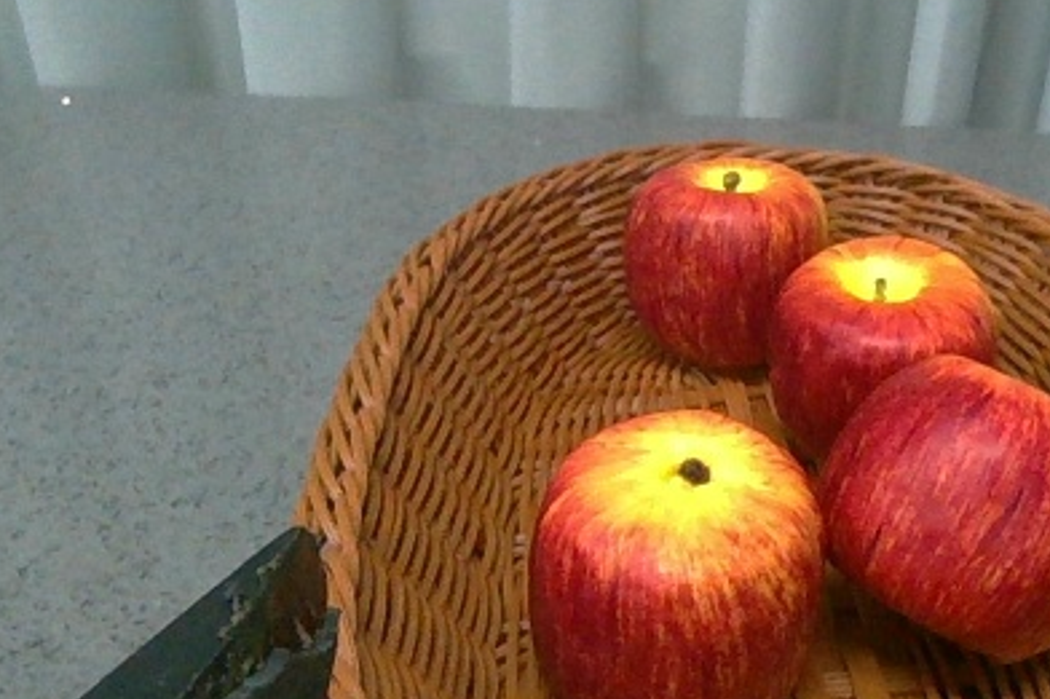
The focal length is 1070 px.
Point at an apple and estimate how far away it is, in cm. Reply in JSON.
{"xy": [679, 542], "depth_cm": 22.1}
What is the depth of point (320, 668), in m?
0.09
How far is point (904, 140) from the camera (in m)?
0.64
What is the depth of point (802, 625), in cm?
23.2
